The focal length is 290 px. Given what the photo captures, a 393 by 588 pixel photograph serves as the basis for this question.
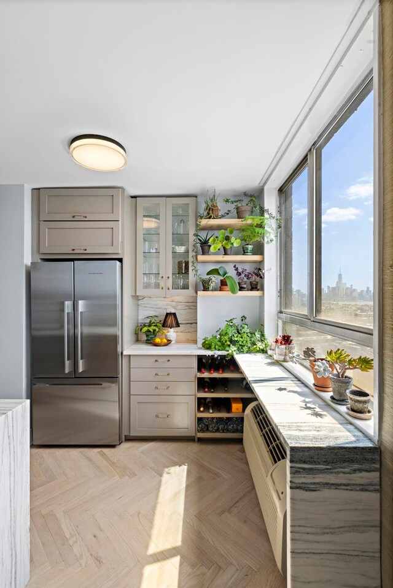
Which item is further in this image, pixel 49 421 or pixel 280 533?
pixel 49 421

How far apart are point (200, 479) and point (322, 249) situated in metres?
1.94

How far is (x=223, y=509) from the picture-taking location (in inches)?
75.7

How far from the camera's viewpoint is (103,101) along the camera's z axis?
1.62 metres

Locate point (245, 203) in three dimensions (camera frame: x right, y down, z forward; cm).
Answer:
(54, -99, 315)

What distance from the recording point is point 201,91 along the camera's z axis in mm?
1548

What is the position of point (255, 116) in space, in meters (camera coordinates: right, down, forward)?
(0.36, -1.08, 1.77)

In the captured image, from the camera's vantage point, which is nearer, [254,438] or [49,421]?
[254,438]

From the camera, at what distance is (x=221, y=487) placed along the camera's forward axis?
213 centimetres

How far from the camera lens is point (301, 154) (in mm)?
2232

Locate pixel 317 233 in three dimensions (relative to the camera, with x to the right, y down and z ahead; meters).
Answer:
(0.86, -0.43, 2.06)

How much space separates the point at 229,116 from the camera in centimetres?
177

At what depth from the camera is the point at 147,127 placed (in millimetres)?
1868

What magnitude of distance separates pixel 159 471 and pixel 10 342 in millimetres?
1793

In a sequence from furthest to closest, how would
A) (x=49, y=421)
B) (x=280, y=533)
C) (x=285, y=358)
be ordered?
1. (x=49, y=421)
2. (x=285, y=358)
3. (x=280, y=533)

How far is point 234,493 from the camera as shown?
2.08m

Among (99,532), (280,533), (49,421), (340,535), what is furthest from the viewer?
(49,421)

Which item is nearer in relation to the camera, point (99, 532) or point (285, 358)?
point (99, 532)

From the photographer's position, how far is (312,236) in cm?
210

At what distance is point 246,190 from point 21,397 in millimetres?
2987

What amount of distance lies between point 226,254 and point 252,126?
51.5 inches

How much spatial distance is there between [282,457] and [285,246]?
1.86 meters

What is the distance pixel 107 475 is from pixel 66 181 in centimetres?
260
